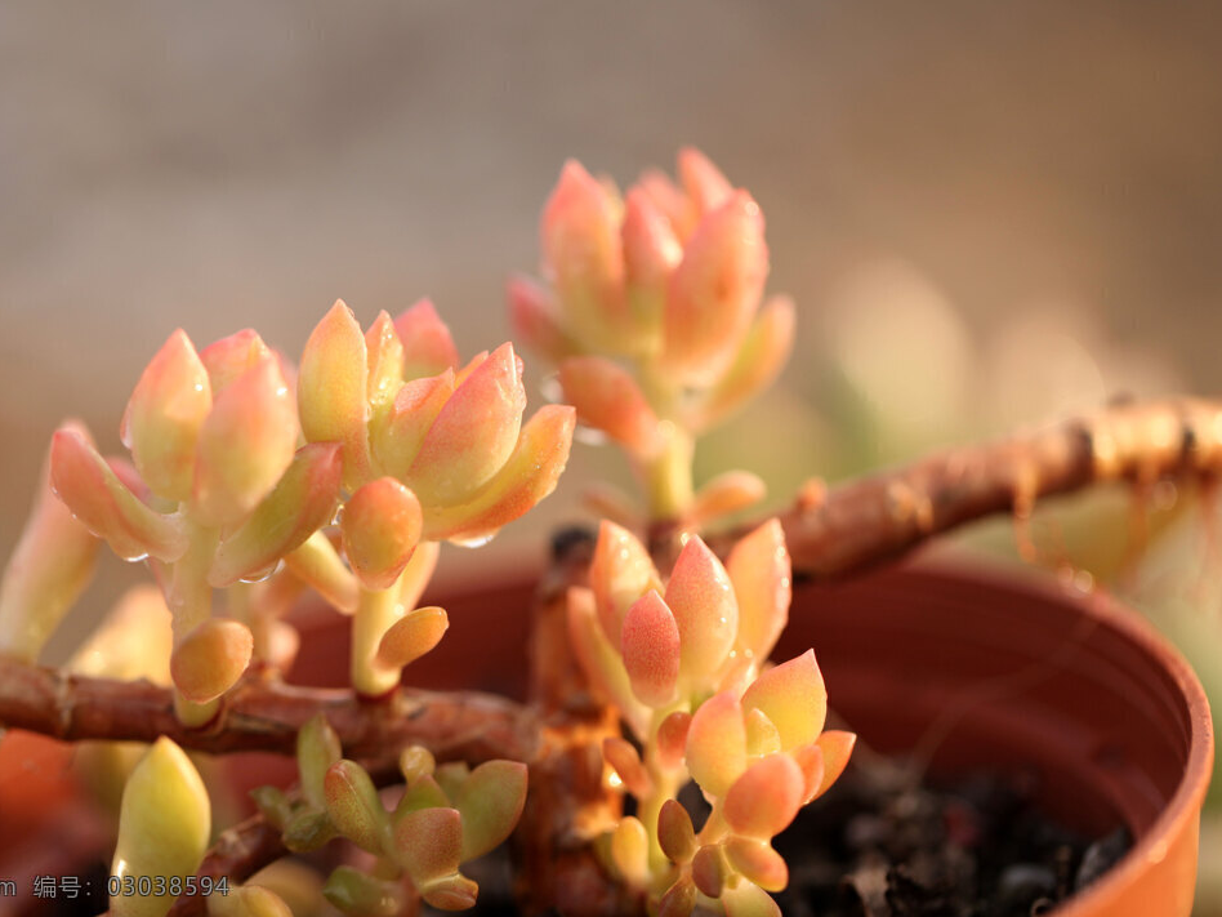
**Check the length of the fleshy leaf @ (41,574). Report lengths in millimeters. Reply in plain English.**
The estimate for the length of the fleshy leaf @ (41,574) is 25mm.

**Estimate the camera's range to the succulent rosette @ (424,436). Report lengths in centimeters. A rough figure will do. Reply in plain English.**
The depth of the succulent rosette @ (424,436) is 16cm.

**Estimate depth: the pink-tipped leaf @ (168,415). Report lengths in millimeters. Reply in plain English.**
From the viewpoint of this photo, the pink-tipped leaf @ (168,415) is 156mm away.

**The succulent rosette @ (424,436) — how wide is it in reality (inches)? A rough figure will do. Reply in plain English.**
From the image, the width of the succulent rosette @ (424,436) is estimated at 1in.

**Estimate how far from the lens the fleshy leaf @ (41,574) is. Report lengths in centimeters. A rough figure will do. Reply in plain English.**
Seen from the camera, the fleshy leaf @ (41,574) lies at a depth of 19cm.

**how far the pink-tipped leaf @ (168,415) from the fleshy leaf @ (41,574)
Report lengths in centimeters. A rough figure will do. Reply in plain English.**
The estimated distance from the fleshy leaf @ (41,574) to the pink-tipped leaf @ (168,415) is 4cm.

